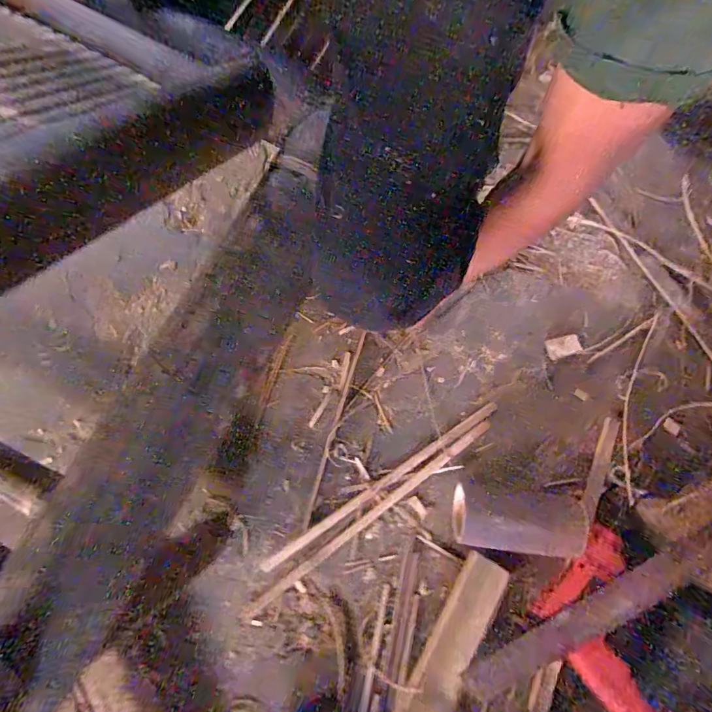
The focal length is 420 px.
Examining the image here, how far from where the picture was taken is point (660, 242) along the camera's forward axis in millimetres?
701

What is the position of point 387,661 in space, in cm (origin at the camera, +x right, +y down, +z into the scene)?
(4.2, 40.9, 55.8)

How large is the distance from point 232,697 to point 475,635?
0.333 meters

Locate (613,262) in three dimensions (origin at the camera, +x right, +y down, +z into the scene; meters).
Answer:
(0.426, -0.155, 0.689)

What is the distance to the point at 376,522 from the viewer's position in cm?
60.2

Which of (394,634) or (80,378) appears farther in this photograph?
(80,378)

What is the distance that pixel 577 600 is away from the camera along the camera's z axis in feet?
1.757

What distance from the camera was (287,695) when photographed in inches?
21.97

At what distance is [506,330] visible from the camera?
68.6cm

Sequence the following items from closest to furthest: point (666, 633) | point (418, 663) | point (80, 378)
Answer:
point (666, 633) < point (418, 663) < point (80, 378)

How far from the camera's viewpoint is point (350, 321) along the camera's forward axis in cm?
66.5

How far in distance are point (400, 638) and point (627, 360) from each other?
0.528 meters

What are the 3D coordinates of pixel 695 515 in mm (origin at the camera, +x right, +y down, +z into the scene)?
(413, 194, 506)

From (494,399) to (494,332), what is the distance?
11.0 cm

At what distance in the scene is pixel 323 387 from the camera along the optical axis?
650 mm

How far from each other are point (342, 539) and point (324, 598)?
0.082m

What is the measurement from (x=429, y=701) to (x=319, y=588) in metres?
0.194

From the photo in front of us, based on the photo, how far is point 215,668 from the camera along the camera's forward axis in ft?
1.841

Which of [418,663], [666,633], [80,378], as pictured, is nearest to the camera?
[666,633]

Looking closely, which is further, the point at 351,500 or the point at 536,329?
the point at 536,329

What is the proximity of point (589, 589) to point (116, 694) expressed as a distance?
614mm

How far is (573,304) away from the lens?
687 mm

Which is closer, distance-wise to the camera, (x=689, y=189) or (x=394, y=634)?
(x=394, y=634)
